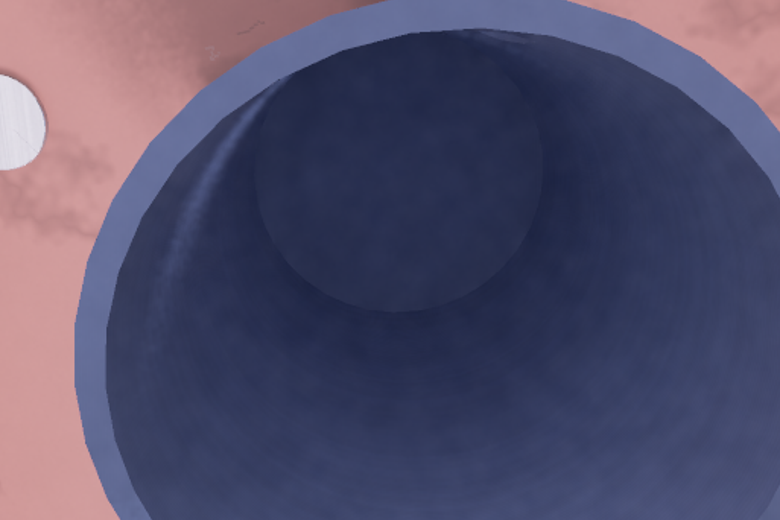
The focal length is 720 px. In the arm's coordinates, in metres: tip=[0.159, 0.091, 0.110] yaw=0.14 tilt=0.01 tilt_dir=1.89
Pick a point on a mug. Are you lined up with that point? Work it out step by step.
Mug: at (462, 298)
Going straight down, the gripper lands at: (396, 310)
Error right in the picture ≈ 0.016 m
Error up in the picture ≈ 0.005 m
Picture right, in the arm's axes = (cos(yaw), sin(yaw)) = (cos(0.14), sin(0.14)) = (0.990, 0.140)
Picture up, in the arm's axes = (-sin(yaw), cos(yaw)) = (-0.140, 0.990)
Move = error right · picture right + error up · picture up = 0.016 · (0.990, 0.140) + 0.005 · (-0.140, 0.990) = (0.015, 0.007) m
Target = tip + move = (0.159, 0.091) + (0.015, 0.007) = (0.174, 0.098) m
Distance to move = √(0.015² + 0.007²) = 0.017 m
Lined up (within 0.02 m)? 0.017 < 0.02, so yes
